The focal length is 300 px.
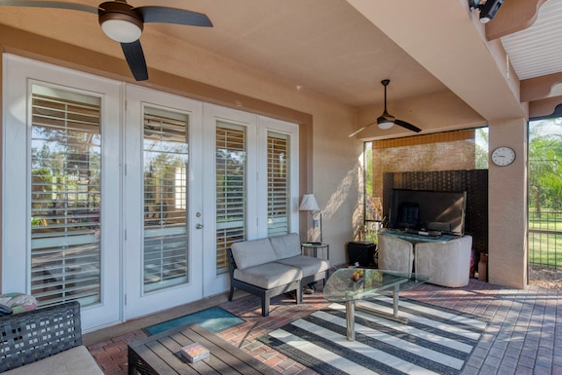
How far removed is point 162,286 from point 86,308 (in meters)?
0.78

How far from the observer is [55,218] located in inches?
104

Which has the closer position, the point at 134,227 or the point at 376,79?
the point at 134,227

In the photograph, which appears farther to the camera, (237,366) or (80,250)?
(80,250)

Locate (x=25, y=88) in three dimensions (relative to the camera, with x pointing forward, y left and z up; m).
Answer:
(2.50, 2.17, 0.85)

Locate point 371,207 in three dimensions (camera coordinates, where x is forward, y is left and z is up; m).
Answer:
(6.18, -1.84, -0.42)

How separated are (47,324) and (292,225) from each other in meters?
3.60

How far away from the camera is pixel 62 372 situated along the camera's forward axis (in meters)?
1.48

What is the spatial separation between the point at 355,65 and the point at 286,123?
136 centimetres

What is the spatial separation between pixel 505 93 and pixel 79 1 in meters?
4.35

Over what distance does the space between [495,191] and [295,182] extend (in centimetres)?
295

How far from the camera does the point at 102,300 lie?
9.56ft

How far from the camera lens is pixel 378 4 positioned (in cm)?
177

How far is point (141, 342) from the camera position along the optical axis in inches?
75.3

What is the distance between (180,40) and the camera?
336 centimetres

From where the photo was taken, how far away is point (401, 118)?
5509mm

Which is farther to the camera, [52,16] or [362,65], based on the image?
[362,65]

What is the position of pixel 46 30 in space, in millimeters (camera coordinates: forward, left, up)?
(2497, 1985, 1324)

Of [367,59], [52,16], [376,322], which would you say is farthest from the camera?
[367,59]

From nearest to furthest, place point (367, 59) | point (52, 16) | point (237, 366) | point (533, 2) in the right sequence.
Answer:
point (237, 366) < point (533, 2) < point (52, 16) < point (367, 59)

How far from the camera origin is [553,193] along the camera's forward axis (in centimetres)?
458

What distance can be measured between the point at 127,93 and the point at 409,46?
2.69 metres

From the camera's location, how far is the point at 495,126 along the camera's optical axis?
4504 mm
